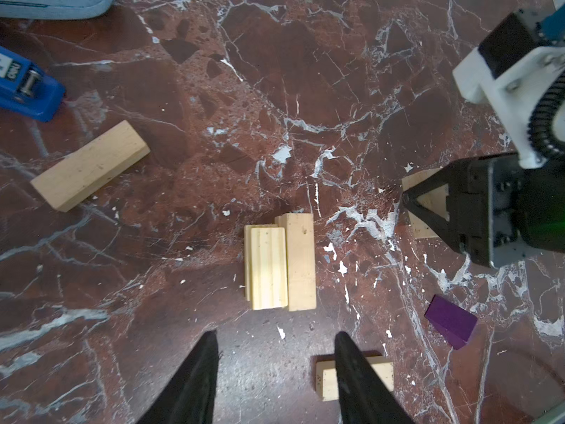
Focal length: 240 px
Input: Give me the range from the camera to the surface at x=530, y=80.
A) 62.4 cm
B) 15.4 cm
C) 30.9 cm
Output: B
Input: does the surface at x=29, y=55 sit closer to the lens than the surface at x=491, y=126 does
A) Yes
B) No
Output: A
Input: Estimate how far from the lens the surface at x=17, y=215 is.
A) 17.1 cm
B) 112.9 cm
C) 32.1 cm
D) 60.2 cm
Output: A
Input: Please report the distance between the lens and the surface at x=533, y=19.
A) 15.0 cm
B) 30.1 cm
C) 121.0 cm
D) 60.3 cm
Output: A
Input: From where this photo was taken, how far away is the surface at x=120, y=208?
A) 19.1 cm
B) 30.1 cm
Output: A
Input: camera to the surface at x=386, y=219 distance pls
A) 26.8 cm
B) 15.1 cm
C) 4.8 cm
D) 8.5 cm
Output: A
